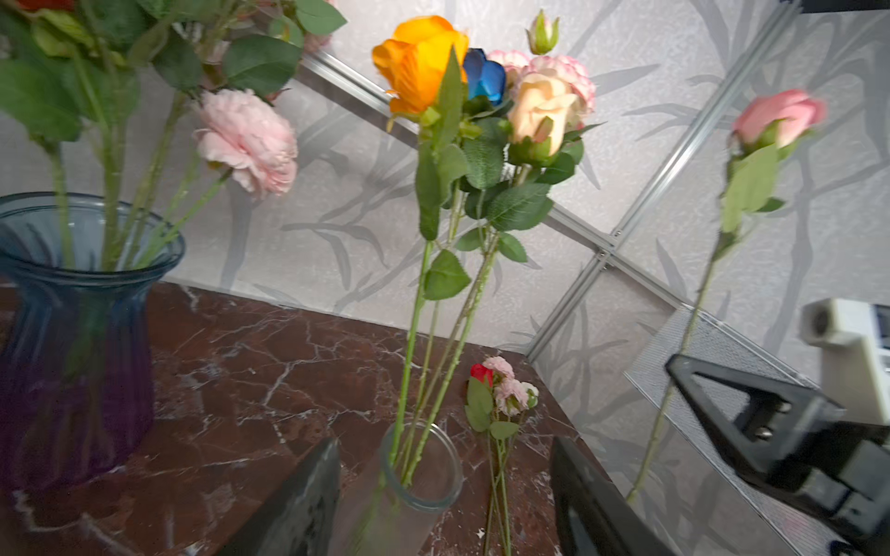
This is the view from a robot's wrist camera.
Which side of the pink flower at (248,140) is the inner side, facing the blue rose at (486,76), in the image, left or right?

Right

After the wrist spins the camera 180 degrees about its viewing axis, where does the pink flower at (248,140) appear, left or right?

Right

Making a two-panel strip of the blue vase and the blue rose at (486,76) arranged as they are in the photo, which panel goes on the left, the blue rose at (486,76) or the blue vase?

The blue vase

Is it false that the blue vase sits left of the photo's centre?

No

